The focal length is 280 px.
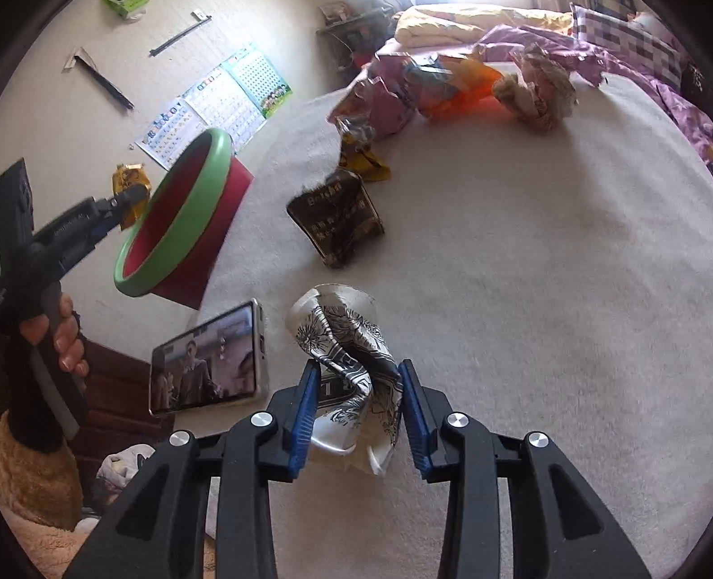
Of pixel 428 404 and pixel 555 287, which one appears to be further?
pixel 555 287

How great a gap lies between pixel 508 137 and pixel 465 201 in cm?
8.4

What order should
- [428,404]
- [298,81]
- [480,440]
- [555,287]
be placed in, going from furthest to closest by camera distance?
[298,81]
[555,287]
[428,404]
[480,440]

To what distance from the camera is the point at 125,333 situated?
107.4cm

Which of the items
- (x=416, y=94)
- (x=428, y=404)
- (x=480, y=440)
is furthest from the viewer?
(x=416, y=94)

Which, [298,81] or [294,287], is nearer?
[294,287]

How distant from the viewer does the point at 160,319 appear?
126.6 centimetres

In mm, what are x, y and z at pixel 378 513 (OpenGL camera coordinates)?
(11, -111, -103)

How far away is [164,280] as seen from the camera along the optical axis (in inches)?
9.32

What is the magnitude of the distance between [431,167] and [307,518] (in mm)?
248

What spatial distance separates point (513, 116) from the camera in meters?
0.181

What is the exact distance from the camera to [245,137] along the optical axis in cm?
152.5

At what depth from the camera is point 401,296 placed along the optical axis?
153mm

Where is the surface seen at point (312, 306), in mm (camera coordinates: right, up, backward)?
(-19, -7, -118)

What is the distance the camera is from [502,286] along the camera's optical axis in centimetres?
13.1

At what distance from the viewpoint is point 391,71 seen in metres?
0.175

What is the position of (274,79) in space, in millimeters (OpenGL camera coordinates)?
(-614, 1582, -1560)

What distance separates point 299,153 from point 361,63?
2.686 m

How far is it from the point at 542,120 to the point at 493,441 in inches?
8.87

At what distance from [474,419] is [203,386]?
0.187 metres

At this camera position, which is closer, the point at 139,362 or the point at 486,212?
the point at 486,212

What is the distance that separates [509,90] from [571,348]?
0.629 ft

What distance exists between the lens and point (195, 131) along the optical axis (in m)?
1.213
